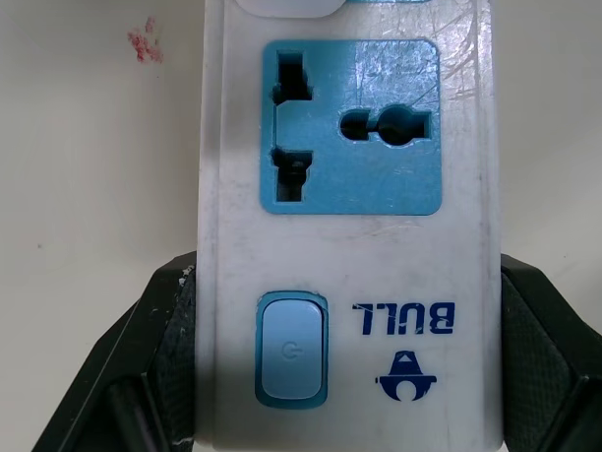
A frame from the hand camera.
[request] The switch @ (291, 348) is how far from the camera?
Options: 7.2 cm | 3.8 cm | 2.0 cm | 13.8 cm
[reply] 7.2 cm
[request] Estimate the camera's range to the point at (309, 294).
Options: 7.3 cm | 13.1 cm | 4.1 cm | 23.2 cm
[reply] 7.3 cm
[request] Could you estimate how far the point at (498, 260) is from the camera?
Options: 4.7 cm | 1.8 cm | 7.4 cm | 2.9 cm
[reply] 7.4 cm
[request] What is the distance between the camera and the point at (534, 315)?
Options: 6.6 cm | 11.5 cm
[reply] 6.6 cm
